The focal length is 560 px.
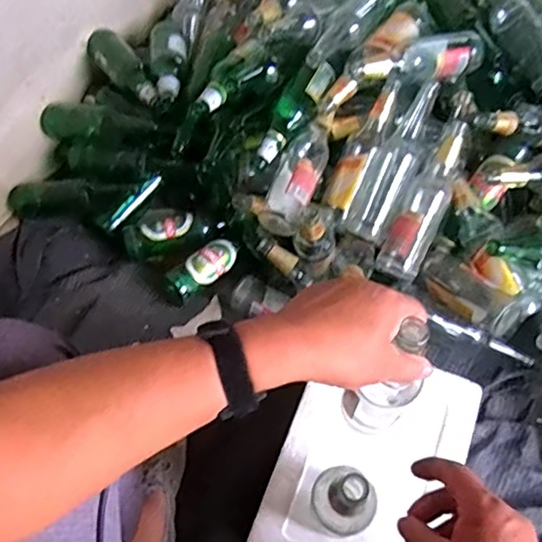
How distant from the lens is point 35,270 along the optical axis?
3.411 feet

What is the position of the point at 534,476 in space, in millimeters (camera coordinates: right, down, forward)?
(389, 302, 821)

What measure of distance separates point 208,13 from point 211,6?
0.032 metres

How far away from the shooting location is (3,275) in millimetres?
1036

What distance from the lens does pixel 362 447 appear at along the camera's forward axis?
0.740 m

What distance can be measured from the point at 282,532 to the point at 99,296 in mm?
528

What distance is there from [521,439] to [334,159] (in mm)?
550

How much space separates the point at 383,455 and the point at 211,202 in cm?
59.4

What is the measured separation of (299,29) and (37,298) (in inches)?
26.24

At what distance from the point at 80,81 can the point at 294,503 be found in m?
0.876

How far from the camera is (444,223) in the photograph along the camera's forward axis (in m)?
0.918

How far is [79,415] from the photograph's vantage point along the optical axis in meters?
0.325

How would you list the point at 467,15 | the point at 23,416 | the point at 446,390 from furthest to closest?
the point at 467,15 → the point at 446,390 → the point at 23,416

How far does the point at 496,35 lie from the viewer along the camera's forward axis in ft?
3.348

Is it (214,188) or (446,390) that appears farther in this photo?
(214,188)

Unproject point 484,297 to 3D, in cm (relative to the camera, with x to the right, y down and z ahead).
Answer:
(34.3, 4.3, 89.5)

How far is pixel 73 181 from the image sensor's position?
3.476 feet

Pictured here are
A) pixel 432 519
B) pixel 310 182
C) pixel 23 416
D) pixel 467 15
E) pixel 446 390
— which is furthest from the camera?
pixel 467 15

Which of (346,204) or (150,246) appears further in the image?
(150,246)

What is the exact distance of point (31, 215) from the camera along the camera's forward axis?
107.8 centimetres

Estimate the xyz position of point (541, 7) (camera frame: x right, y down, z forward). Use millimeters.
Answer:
(515, -502, 1060)

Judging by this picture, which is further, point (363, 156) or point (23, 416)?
point (363, 156)

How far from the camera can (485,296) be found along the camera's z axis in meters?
0.893
